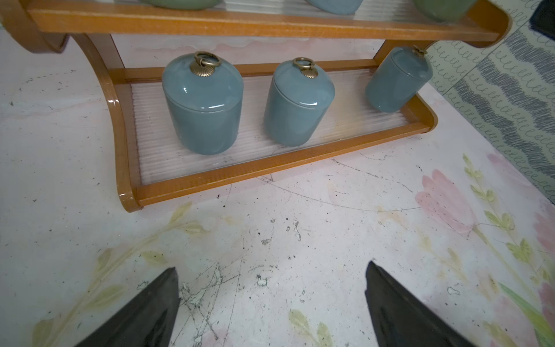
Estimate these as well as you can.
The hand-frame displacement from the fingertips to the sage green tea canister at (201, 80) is 3 inches to the left, 3 inches up and 5 inches forward.
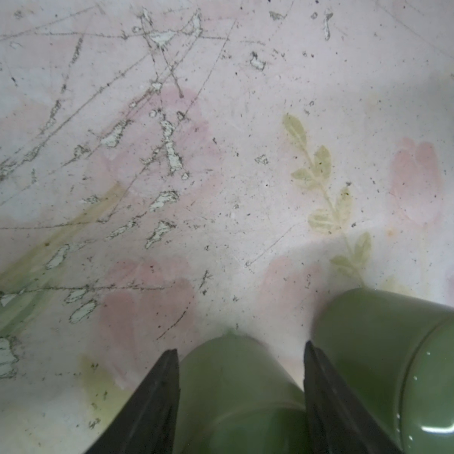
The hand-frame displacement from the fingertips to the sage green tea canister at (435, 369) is 3 inches to the right, 0 inches down and 0 inches forward.
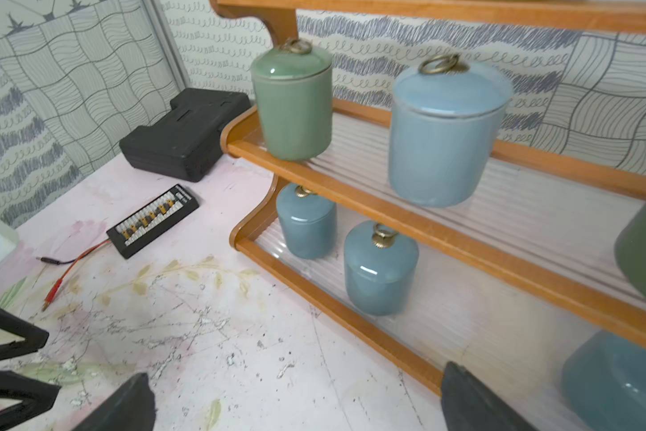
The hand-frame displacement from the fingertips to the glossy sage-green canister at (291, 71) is 0 inches to the left, 3 inches up and 9 inches forward.
